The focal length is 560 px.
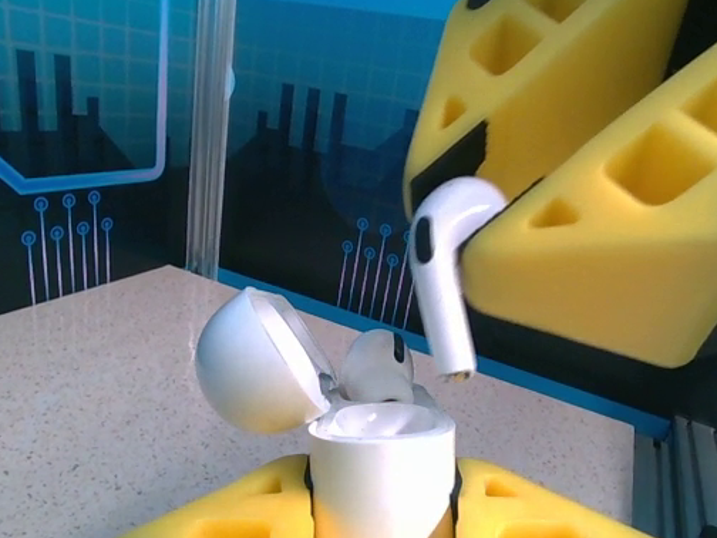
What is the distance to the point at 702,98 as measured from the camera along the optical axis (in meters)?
0.073

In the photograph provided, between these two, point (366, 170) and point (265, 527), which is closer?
point (265, 527)

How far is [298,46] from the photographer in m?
0.784

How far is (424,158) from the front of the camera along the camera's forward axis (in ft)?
0.292

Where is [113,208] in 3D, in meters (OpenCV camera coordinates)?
(-0.334, -0.082, 0.767)

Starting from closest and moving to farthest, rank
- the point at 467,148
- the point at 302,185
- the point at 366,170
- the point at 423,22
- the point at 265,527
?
1. the point at 265,527
2. the point at 467,148
3. the point at 423,22
4. the point at 366,170
5. the point at 302,185

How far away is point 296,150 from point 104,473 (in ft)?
1.710

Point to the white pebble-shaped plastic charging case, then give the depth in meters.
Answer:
(379, 464), 0.068 meters

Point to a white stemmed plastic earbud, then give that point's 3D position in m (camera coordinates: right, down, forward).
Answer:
[444, 269], at (0.013, 0.000, 0.080)

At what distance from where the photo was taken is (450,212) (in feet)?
0.271

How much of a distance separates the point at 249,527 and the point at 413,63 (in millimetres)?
717

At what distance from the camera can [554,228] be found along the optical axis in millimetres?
74

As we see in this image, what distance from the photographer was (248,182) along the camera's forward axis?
0.874 meters

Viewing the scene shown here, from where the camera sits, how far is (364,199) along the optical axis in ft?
2.589

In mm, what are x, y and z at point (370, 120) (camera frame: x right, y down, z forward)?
(17, -201, 759)

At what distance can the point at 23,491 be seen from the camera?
40.8 cm

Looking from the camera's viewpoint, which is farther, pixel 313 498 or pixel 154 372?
pixel 154 372

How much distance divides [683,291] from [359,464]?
1.90 inches

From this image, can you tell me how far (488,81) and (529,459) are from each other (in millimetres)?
513
